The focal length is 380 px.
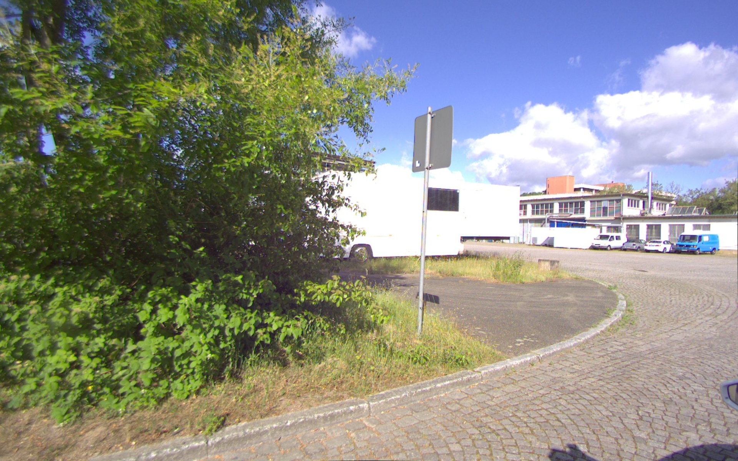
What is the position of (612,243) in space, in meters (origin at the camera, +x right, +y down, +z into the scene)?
(30.20, 1.27, 47.50)

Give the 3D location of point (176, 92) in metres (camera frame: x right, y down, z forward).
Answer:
(-1.06, -0.73, 2.05)

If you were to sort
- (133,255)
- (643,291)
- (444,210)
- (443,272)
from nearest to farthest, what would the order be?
(133,255) → (643,291) → (443,272) → (444,210)

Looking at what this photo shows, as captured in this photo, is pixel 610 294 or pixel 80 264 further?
pixel 610 294

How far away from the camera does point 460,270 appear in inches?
520

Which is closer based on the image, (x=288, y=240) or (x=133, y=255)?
(x=133, y=255)

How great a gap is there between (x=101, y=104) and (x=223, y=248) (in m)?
2.63

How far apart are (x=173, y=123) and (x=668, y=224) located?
192ft

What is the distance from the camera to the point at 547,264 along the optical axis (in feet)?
51.8

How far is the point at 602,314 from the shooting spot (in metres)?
7.06

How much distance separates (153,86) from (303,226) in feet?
9.41

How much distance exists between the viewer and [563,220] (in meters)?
59.1

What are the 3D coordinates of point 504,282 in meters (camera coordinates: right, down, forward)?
(3.85, 1.37, 10.97)

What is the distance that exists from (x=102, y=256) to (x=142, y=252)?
517 millimetres

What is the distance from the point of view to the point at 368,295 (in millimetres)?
6468

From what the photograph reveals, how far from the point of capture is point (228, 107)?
2.92 meters

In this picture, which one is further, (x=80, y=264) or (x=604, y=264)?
(x=604, y=264)

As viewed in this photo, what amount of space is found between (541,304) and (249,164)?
675 cm

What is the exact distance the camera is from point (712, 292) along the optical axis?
1114 centimetres

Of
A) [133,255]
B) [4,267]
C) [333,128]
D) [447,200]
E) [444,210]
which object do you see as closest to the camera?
[333,128]

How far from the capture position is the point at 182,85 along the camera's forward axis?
200 cm

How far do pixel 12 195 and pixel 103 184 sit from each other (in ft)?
3.71

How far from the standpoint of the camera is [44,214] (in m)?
3.08
